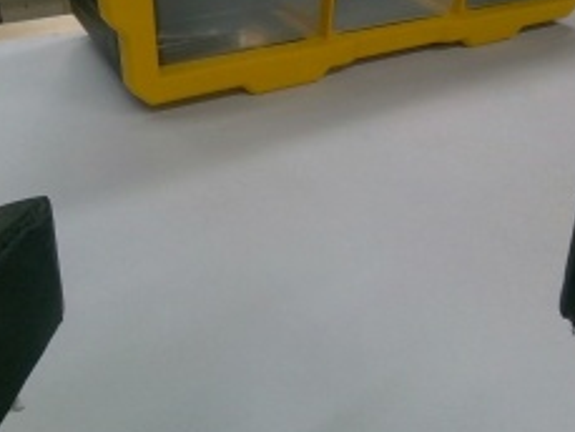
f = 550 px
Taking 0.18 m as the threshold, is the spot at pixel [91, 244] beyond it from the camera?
yes

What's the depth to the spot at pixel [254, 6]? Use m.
0.320 m

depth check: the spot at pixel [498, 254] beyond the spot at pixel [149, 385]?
yes

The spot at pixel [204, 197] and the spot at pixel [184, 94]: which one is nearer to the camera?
the spot at pixel [204, 197]

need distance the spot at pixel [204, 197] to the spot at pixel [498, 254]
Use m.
0.134 m

